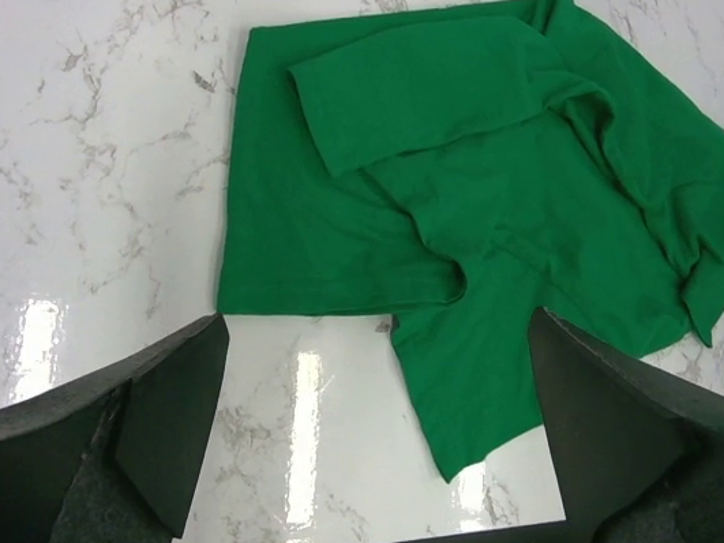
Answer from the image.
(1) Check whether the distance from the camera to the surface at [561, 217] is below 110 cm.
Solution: yep
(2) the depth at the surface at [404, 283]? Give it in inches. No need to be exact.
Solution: Maybe 14 in.
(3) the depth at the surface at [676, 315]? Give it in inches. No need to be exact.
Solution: 18 in or so.
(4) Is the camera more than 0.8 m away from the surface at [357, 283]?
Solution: nope
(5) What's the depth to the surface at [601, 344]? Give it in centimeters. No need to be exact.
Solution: The camera is 12 cm from the surface at [601, 344].
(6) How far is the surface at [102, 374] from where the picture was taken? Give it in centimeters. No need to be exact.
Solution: Around 10 cm.
